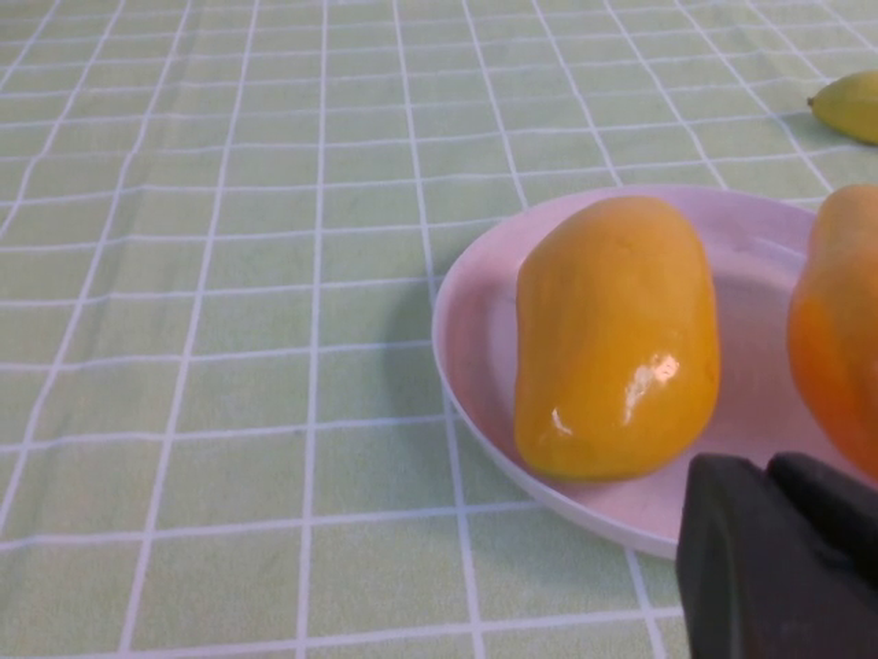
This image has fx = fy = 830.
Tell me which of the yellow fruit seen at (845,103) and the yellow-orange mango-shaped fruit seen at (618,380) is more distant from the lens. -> The yellow fruit
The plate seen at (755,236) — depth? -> 13.8 inches
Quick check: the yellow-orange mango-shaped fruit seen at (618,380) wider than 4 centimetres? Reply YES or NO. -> YES
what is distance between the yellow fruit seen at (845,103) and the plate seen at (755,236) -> 4.8 inches
